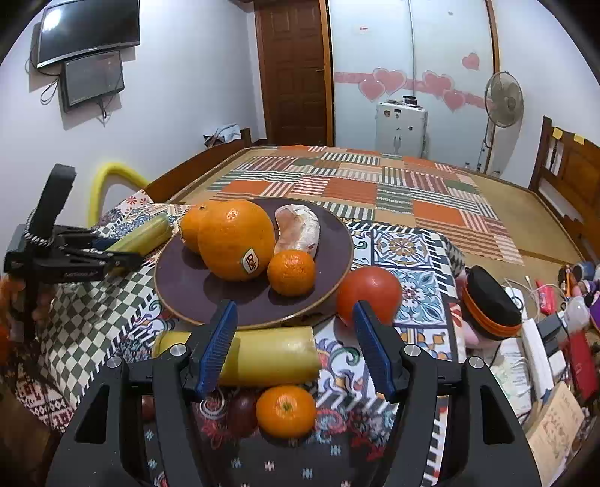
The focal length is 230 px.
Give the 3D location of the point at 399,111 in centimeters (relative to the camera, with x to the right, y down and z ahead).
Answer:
(73.6, -94.2, 126.9)

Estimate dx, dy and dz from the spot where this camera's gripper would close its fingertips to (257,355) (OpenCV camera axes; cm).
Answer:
(-2.1, 2.3, -1.0)

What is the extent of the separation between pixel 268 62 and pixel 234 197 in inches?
92.70

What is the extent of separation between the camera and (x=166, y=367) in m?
0.06

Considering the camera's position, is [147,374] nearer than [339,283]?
Yes

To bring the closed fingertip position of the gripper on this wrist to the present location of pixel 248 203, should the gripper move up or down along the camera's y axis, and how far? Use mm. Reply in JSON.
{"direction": "up", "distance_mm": 73}

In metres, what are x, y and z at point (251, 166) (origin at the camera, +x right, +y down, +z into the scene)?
(-0.196, -0.383, 1.028)

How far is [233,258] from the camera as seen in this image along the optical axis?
0.538ft

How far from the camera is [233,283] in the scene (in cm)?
19.9

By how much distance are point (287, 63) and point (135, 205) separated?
7.943 ft

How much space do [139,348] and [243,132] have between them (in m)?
1.38

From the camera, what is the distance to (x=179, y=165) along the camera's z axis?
846 millimetres

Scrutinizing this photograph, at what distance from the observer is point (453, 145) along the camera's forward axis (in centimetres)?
150.3

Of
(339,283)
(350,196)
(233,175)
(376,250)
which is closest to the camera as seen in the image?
(339,283)

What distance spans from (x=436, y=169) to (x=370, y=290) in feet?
3.71

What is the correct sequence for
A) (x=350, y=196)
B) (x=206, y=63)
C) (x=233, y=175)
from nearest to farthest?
(x=350, y=196), (x=233, y=175), (x=206, y=63)

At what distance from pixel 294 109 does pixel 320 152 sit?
1658 millimetres

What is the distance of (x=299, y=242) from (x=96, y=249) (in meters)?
0.25

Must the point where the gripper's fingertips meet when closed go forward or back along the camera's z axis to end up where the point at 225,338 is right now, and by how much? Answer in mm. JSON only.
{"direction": "back", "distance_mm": 34}

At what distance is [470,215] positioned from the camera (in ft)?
2.00

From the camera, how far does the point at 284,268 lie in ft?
0.54

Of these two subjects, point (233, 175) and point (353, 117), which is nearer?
point (233, 175)

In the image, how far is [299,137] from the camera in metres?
2.56

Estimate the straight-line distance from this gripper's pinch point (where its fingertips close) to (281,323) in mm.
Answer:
26

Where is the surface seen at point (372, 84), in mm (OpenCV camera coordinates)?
(661, -1363, 1487)

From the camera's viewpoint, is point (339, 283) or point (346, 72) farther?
point (346, 72)

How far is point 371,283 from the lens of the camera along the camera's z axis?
14.5 cm
